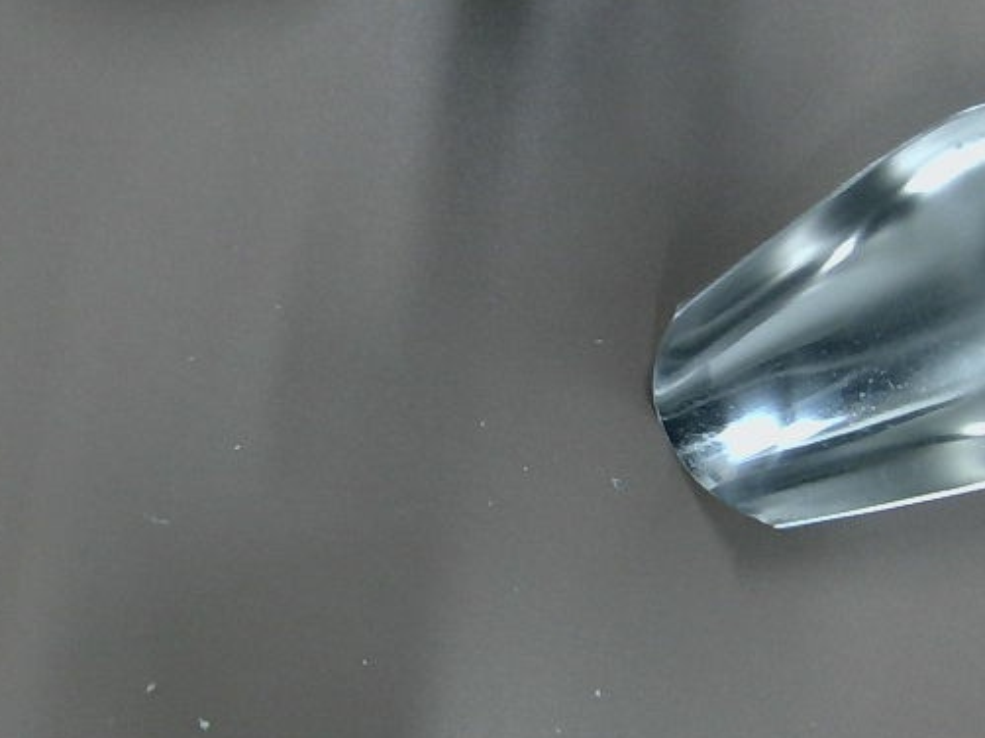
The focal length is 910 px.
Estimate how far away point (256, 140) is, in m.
0.281
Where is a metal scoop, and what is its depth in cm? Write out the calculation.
Position in the image: (885, 358)
Endpoints: (853, 180), (922, 498)
Size in pixels = sqrt((922 - 853)**2 + (498 - 180)**2) = 325 px
Real size ~ 9.5 cm
Distance from the camera = focal length * real size / size in pixels = 910 * 9.5 / 325 = 26.6 cm
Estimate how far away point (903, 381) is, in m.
0.261
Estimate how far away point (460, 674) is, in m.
0.275
